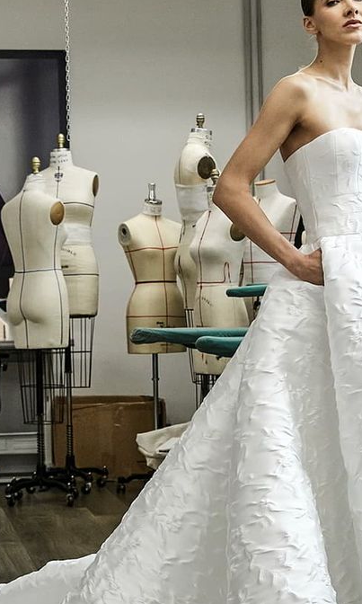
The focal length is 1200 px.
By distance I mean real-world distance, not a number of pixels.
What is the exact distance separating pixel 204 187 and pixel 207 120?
5.41 feet

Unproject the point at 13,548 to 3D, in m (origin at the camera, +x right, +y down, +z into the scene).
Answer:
(-0.72, 1.06, 5.14)

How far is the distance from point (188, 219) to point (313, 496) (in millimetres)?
4335

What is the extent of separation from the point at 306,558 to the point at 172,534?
1.39ft

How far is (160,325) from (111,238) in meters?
1.28

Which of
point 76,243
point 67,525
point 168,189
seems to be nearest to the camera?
point 67,525

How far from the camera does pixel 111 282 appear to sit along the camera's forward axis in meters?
8.13

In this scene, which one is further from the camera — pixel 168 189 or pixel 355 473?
pixel 168 189

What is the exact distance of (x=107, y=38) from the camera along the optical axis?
26.8 ft

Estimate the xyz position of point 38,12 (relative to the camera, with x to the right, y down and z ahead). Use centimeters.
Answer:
(-94, -192, 805)

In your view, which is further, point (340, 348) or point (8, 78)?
point (8, 78)

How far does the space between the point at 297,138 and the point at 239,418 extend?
2.38 feet

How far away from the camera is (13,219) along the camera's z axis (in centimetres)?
654

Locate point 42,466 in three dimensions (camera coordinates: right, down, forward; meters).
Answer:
(-0.79, 0.94, 6.85)

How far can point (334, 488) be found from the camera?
264 cm

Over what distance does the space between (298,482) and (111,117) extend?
5946 millimetres

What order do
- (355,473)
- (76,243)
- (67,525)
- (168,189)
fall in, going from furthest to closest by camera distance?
(168,189) → (76,243) → (67,525) → (355,473)

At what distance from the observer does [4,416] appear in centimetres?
792

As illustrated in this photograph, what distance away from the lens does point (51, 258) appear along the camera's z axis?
648 centimetres

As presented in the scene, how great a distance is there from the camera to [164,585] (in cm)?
266

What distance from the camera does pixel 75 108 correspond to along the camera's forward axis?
26.6 feet

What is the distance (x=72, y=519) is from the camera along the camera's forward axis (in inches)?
233

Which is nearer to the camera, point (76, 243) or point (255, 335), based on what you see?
point (255, 335)
